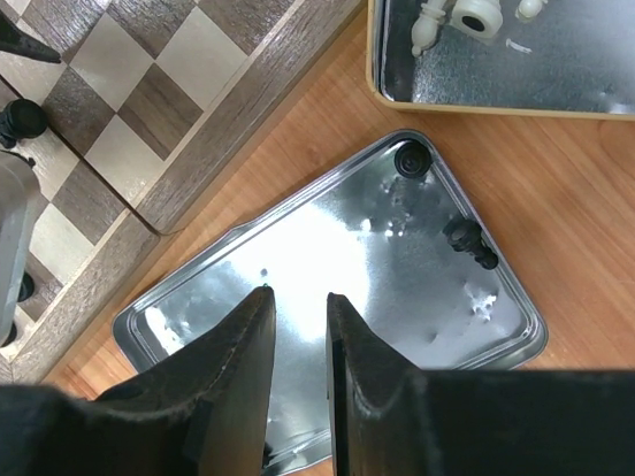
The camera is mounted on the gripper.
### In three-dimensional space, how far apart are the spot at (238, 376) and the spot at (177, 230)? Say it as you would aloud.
sixteen centimetres

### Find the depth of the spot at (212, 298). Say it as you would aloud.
twenty-six centimetres

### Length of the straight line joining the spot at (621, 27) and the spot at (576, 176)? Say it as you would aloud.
six centimetres

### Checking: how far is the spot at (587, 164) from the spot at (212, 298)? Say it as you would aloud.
nineteen centimetres

